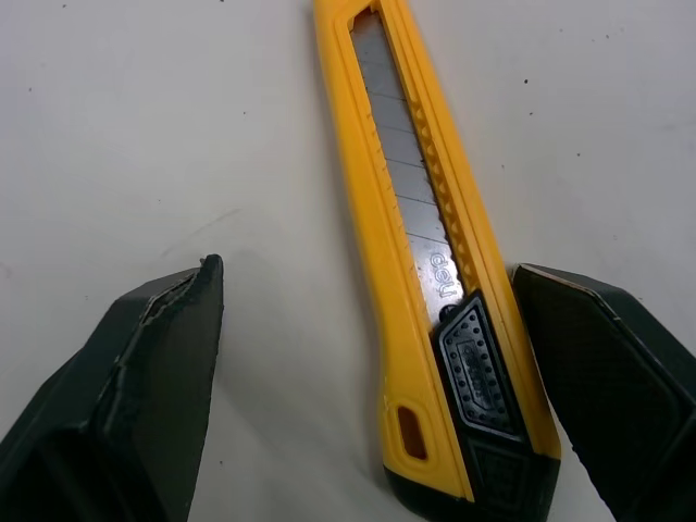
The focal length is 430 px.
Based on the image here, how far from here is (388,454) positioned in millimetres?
83

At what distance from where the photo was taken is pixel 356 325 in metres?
0.10

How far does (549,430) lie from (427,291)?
0.04 m

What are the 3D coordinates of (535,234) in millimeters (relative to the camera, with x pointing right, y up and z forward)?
(45, 6, 102)

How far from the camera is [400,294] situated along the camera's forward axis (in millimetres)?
90

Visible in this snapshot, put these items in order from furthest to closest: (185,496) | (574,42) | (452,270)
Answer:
1. (574,42)
2. (452,270)
3. (185,496)

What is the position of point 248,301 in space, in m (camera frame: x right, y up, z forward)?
(-0.024, -0.010, 0.105)

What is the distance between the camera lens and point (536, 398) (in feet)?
0.27

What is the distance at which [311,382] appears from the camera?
0.320 feet

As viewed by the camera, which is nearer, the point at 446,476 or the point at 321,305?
the point at 446,476

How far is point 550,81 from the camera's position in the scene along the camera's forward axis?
0.373 feet

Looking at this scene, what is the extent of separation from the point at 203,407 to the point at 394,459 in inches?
1.48

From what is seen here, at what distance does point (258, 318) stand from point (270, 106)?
0.194 ft

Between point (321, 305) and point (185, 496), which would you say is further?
point (321, 305)

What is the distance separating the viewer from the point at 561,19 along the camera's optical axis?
11.9 cm

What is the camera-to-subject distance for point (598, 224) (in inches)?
4.03

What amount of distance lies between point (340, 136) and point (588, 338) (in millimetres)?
70

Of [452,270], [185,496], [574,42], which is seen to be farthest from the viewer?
[574,42]

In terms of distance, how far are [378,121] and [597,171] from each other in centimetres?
5.6

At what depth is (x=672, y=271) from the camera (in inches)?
3.85

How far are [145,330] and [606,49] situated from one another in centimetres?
13.2

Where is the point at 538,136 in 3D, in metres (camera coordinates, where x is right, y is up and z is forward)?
(0.049, 0.032, 0.110)
